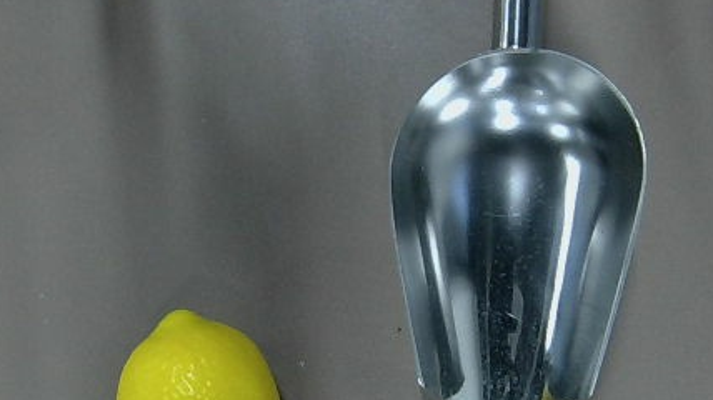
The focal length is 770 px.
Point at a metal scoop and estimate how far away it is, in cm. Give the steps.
Position in the image: (520, 230)
Edge pixels: (395, 143), (643, 143)
Apparent span = 643 - 395 = 248 px
Real span: about 9.4 cm
Distance from the camera = focal length * real span / apparent span = 770 * 9.4 / 248 = 29.2 cm
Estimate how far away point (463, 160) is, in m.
0.299
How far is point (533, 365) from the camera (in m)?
0.314
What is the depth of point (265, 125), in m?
0.351
